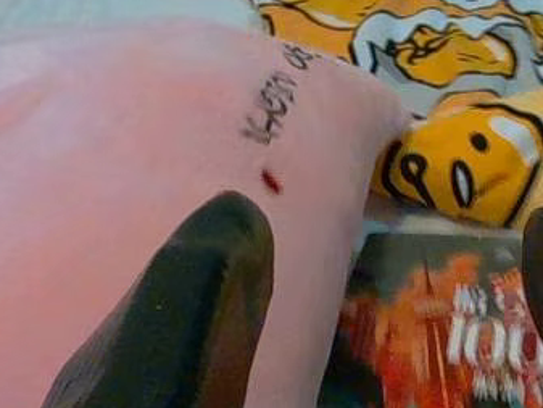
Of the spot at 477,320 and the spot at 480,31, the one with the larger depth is the spot at 480,31.
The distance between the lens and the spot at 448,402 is 26.0 centimetres.
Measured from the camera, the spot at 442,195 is 36.8 centimetres away.
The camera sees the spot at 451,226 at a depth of 36.4 centimetres.
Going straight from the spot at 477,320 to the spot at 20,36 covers 22.1 centimetres.
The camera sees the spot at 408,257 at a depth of 33.2 centimetres.
